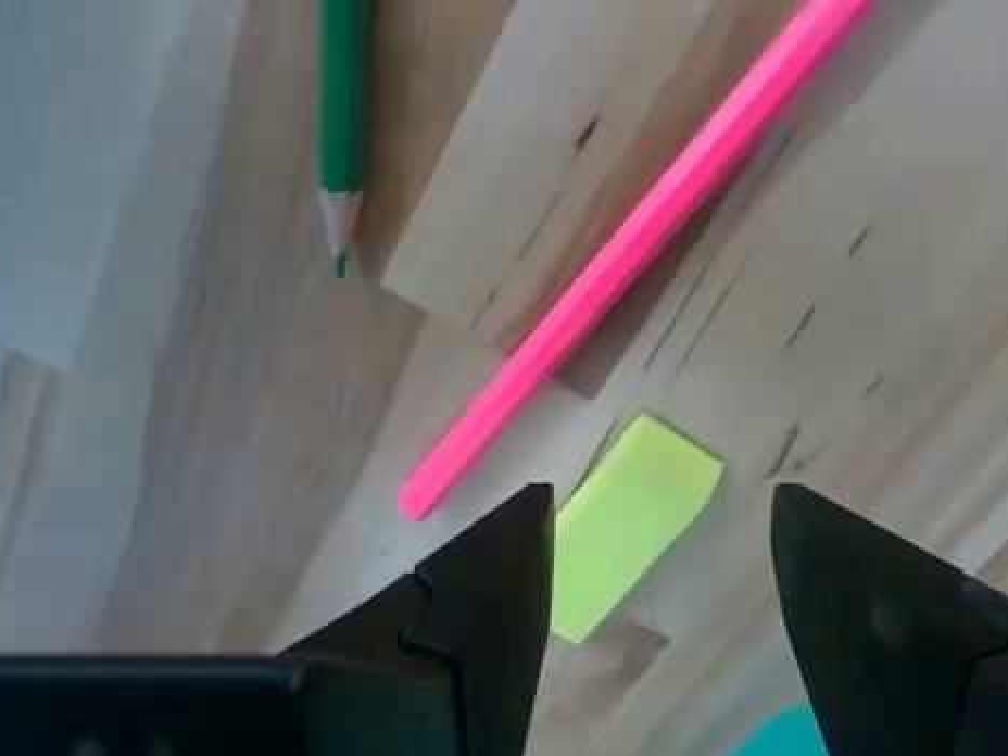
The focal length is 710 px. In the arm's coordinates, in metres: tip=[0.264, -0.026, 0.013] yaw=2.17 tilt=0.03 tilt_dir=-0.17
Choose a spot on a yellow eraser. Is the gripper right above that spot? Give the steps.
Yellow eraser: pixel (633, 522)
Spot straight below the gripper: (667, 445)
Gap right in the image ≈ -0.006 m
Gap up in the image ≈ -0.018 m
Image right, in the arm's axes = (cos(yaw), sin(yaw)) = (cos(2.17), sin(2.17)) = (-0.564, 0.826)
Image up, in the arm's axes = (-sin(yaw), cos(yaw)) = (-0.826, -0.564)
Move = gap right * image right + gap up * image up = -0.006 * (-0.564, 0.826) + (-0.018) * (-0.826, -0.564) = (0.018, 0.005) m
Target = tip + move = (0.264, -0.026) + (0.018, 0.005) = (0.282, -0.021) m
Length of the move = sqrt(0.018^2 + 0.005^2) = 0.019 m
Lined up (within 0.02 m)? 0.019 < 0.02, so yes
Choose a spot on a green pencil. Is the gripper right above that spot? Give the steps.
Green pencil: pixel (346, 120)
Spot straight below the gripper: (667, 445)
Gap right in the image ≈ -0.052 m
Gap up in the image ≈ 0.059 m
Image right, in the arm's axes = (cos(yaw), sin(yaw)) = (cos(2.17), sin(2.17)) = (-0.564, 0.826)
Image up, in the arm's axes = (-sin(yaw), cos(yaw)) = (-0.826, -0.564)
Move = gap right * image right + gap up * image up = -0.052 * (-0.564, 0.826) + 0.059 * (-0.826, -0.564) = (-0.019, -0.076) m
Target = tip + move = (0.264, -0.026) + (-0.019, -0.076) = (0.245, -0.102) m
Length of the move = sqrt((-0.019)^2 + (-0.076)^2) = 0.078 m
Lined up (within 0.02 m)? 0.078 >= 0.02, so no
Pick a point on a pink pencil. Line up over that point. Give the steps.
Pink pencil: pixel (628, 240)
Spot straight below the gripper: (667, 445)
Gap right in the image ≈ -0.007 m
Gap up in the image ≈ 0.040 m
Image right, in the arm's axes = (cos(yaw), sin(yaw)) = (cos(2.17), sin(2.17)) = (-0.564, 0.826)
Image up, in the arm's axes = (-sin(yaw), cos(yaw)) = (-0.826, -0.564)
Move = gap right * image right + gap up * image up = -0.007 * (-0.564, 0.826) + 0.040 * (-0.826, -0.564) = (-0.029, -0.028) m
Target = tip + move = (0.264, -0.026) + (-0.029, -0.028) = (0.235, -0.054) m
Length of the move = sqrt((-0.029)^2 + (-0.028)^2) = 0.040 m
Lined up to begin with (within 0.02 m)? 0.040 >= 0.02, so no
